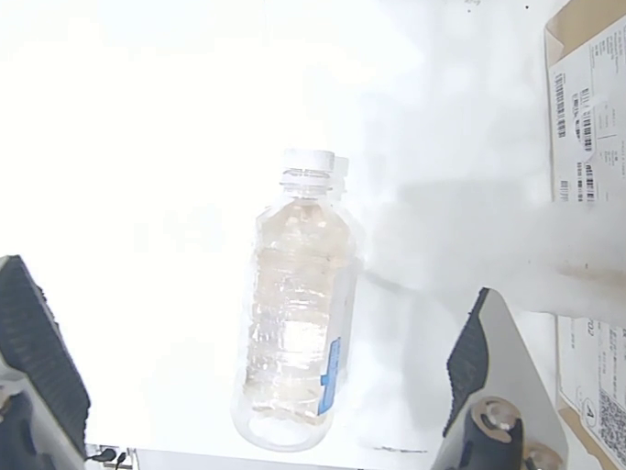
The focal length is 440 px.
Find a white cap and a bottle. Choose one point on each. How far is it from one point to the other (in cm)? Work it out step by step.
White cap: at (303, 167), depth ≈ 24.5 cm
Bottle: at (303, 262), depth ≈ 26.4 cm
Offset in the image plane ≈ 5.2 cm
Depth offset = 26.4 - 24.5 = 1.9 cm
Straight-line distance = √(offset in the image plane² + depth offset²) = √(5.2² + 1.9²) = 5.5 cm
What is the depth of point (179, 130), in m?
0.306
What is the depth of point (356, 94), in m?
0.274
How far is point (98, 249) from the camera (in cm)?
34.0
